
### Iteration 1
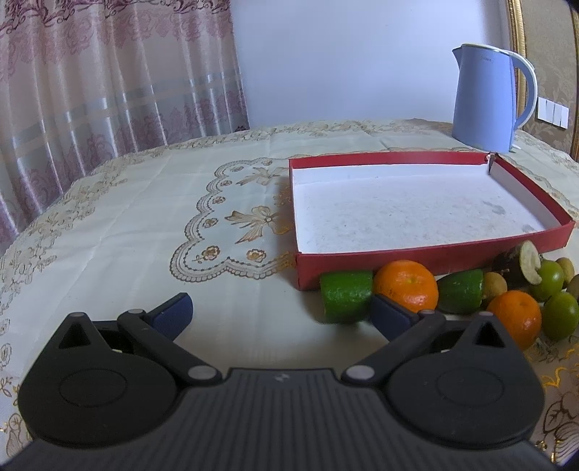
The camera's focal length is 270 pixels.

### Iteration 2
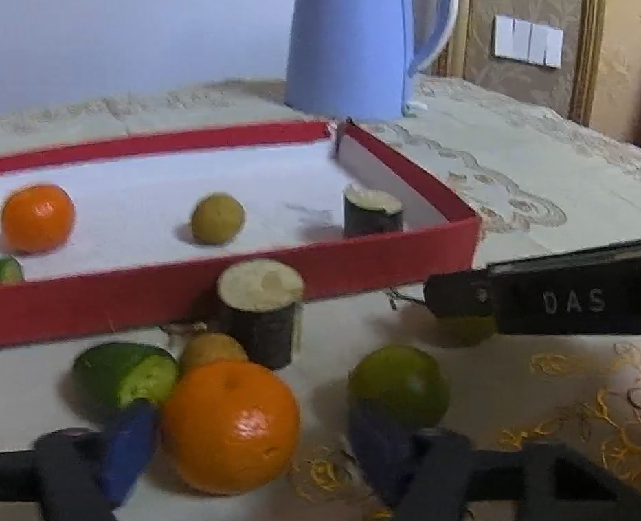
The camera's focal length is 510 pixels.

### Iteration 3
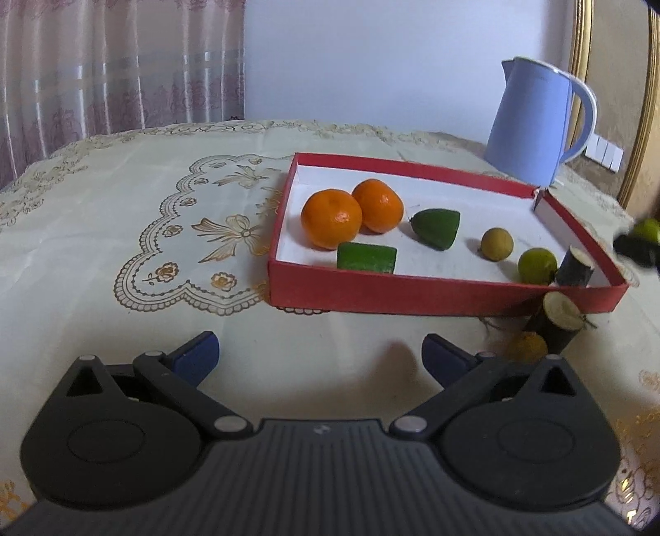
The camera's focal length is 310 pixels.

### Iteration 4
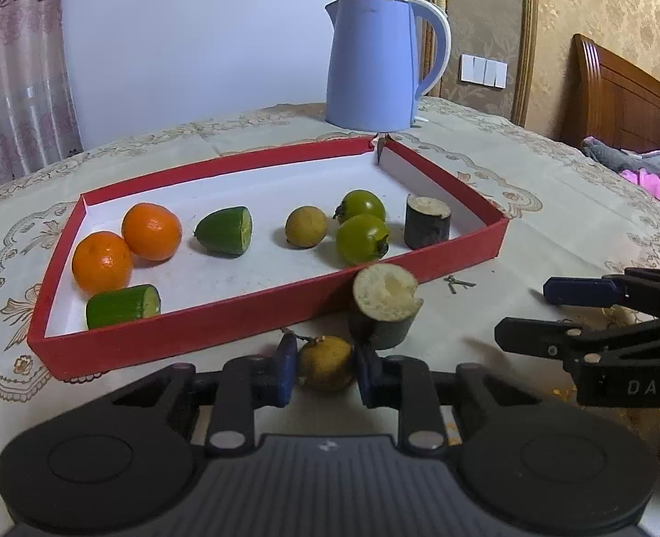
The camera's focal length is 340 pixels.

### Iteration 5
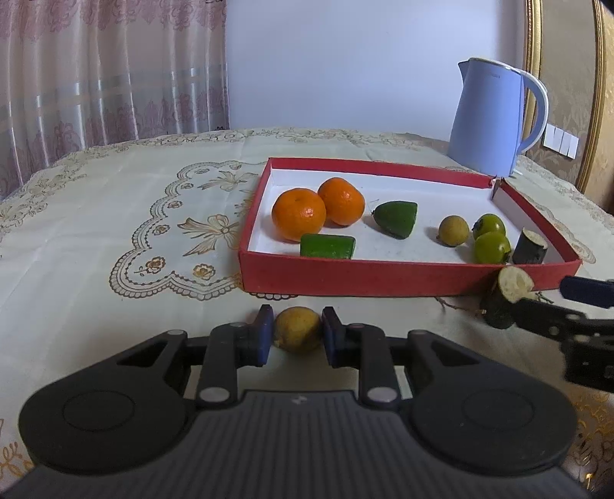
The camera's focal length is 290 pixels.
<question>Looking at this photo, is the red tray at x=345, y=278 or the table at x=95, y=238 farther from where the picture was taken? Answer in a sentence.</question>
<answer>Of the pair the red tray at x=345, y=278 and the table at x=95, y=238, the one farther out is the table.</answer>
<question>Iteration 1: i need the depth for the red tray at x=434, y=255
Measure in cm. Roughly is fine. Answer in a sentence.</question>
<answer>The camera is separated from the red tray at x=434, y=255 by 17 cm.</answer>
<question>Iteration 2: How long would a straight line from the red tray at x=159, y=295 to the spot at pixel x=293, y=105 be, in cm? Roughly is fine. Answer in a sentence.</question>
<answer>Measured point to point, the red tray at x=159, y=295 and the spot at pixel x=293, y=105 are 44 cm apart.</answer>
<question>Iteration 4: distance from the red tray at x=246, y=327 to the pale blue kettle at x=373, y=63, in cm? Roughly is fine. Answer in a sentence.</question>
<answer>Taking depth into account, the red tray at x=246, y=327 and the pale blue kettle at x=373, y=63 are 45 cm apart.</answer>
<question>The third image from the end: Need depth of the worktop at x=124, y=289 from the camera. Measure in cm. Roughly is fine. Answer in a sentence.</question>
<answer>Measured from the camera, the worktop at x=124, y=289 is 18 cm away.</answer>
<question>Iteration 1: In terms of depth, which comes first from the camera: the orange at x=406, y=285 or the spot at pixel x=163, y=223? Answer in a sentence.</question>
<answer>Weighing the orange at x=406, y=285 against the spot at pixel x=163, y=223 for camera distance, the nearer is the orange at x=406, y=285.</answer>
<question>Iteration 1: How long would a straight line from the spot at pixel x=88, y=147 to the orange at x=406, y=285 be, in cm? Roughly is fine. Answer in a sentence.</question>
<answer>The distance of the spot at pixel x=88, y=147 from the orange at x=406, y=285 is about 92 cm.</answer>
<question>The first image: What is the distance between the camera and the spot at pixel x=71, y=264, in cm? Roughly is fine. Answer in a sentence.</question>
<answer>The depth of the spot at pixel x=71, y=264 is 25 cm.</answer>
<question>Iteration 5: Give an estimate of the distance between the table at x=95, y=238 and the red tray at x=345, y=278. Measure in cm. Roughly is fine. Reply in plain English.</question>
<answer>Straight-line distance, the table at x=95, y=238 to the red tray at x=345, y=278: 24 cm.</answer>
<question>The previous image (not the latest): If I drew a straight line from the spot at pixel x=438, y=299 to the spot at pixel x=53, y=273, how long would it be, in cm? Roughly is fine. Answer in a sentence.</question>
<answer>The Euclidean distance from the spot at pixel x=438, y=299 to the spot at pixel x=53, y=273 measures 25 cm.</answer>
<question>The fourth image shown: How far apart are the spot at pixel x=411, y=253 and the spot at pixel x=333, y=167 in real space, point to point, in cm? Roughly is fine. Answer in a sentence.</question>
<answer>The spot at pixel x=333, y=167 lies at a distance from the spot at pixel x=411, y=253 of about 19 cm.</answer>
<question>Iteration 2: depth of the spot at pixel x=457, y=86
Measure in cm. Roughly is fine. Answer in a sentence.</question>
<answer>The estimated depth of the spot at pixel x=457, y=86 from the camera is 88 cm.</answer>
